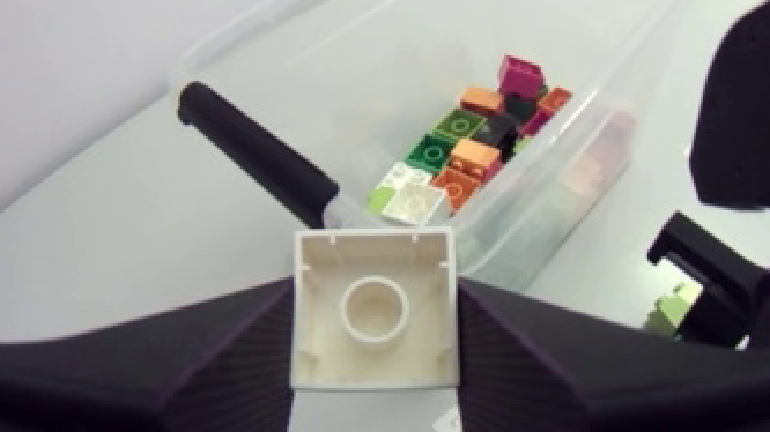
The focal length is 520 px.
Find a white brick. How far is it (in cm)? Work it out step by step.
Location: (375, 310)
Opposite edges: (374, 229), (374, 389)
Size in pixels = 389 - 229 = 160 px
True size ~ 3.2 cm
Distance from the camera = focal length * true size / size in pixels = 520 * 3.2 / 160 = 10.4 cm
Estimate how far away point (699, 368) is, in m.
0.044
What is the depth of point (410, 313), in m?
0.100
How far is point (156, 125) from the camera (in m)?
0.523
